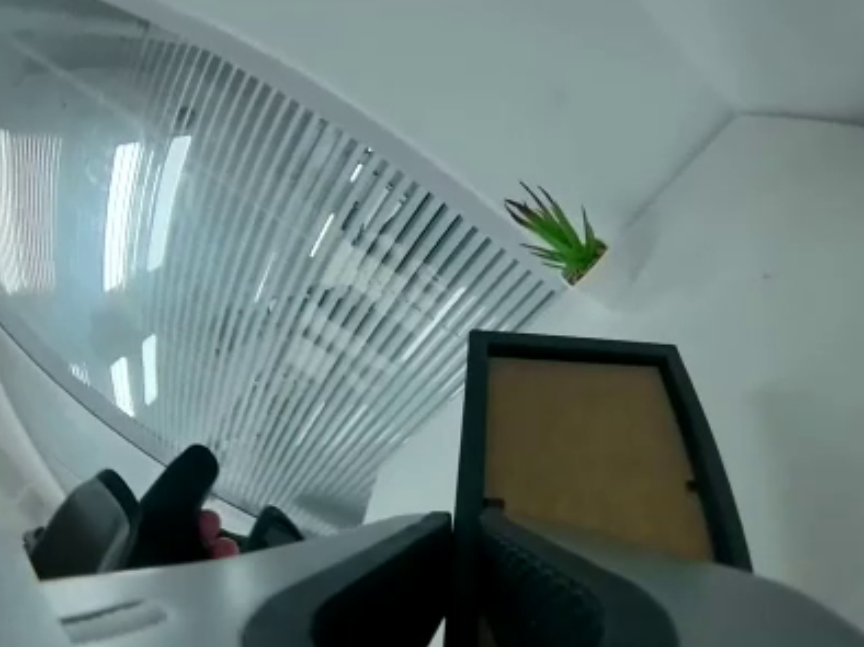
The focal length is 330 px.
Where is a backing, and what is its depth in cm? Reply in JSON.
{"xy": [593, 439], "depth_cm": 11.2}
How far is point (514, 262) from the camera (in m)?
0.44
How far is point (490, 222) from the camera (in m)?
0.38
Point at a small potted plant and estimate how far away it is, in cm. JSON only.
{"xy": [555, 237], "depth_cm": 29.3}
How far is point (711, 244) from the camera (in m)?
0.24
